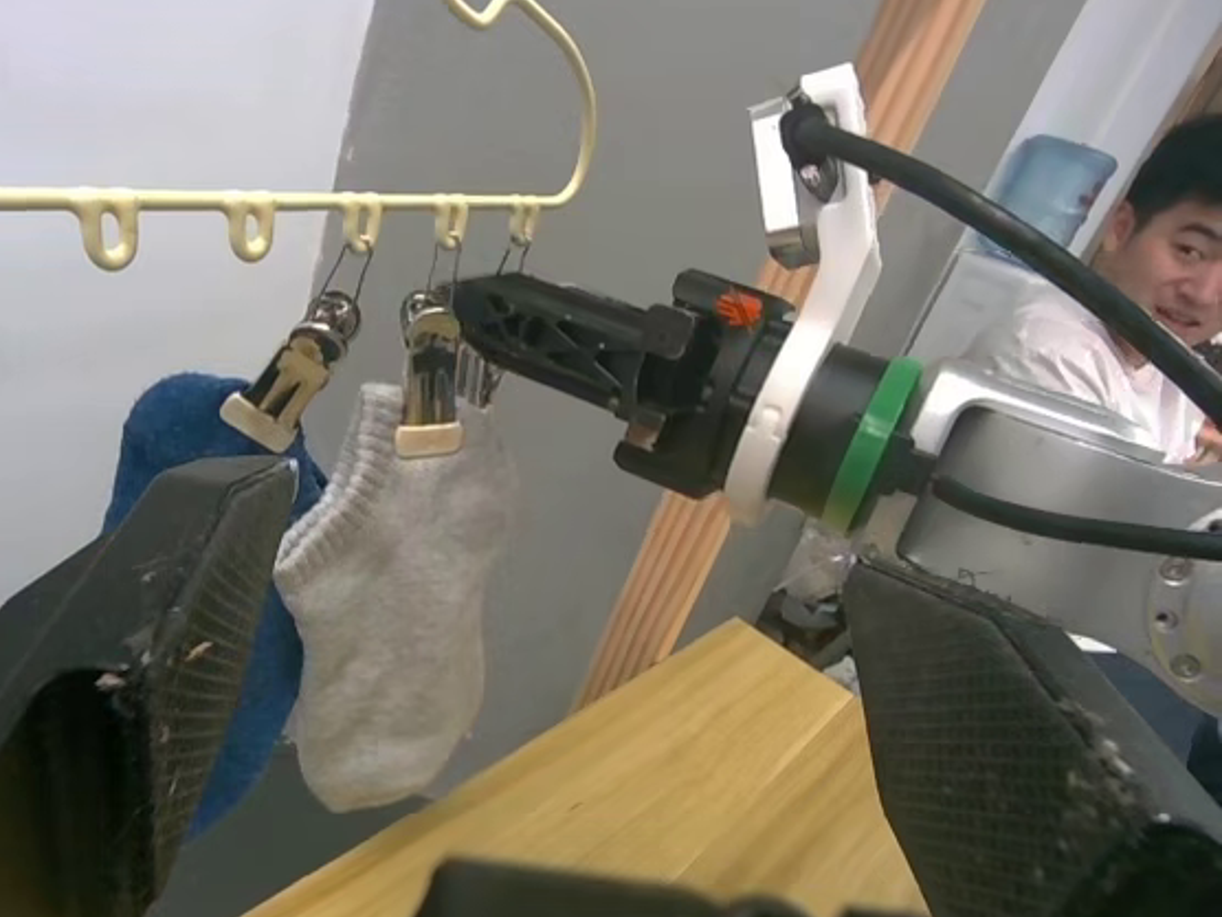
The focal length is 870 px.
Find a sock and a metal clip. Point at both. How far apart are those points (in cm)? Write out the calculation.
Sock: pixel (383, 568), depth ~ 27.3 cm
Metal clip: pixel (267, 410), depth ~ 22.5 cm
Offset across the image ~ 5.1 cm
Depth offset = 27.3 - 22.5 = 4.8 cm
Distance = sqrt(offset across the image**2 + depth offset**2) = sqrt(5.1**2 + 4.8**2) = 7.0 cm
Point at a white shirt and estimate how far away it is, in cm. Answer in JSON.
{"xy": [1053, 348], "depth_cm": 93.7}
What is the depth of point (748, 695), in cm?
57.2
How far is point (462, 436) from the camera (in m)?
0.262
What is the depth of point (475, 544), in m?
0.288
